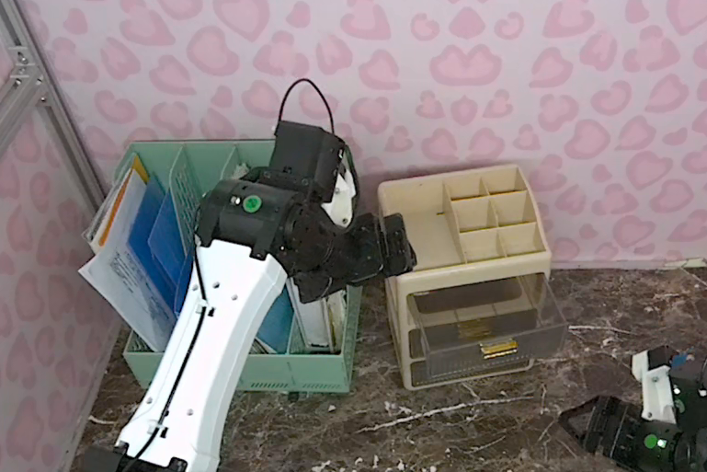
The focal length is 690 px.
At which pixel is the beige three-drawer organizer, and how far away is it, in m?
(473, 301), 0.973 m
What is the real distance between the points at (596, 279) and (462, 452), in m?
0.426
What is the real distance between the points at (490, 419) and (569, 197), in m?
0.408
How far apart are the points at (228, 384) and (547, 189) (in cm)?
76.0
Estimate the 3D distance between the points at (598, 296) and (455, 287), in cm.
40.5
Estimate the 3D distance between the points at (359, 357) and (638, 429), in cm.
50.5
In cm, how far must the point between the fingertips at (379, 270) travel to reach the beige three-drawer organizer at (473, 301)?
19.9
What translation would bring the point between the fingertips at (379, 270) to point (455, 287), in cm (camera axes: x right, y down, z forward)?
9.4, 1.7, 7.2
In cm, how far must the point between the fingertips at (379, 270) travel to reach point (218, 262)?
29.8
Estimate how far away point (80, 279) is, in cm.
89.7
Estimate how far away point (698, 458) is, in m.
0.647
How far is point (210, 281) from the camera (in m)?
0.538
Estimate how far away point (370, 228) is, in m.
0.717
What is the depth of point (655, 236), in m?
1.232
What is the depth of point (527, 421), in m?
1.036
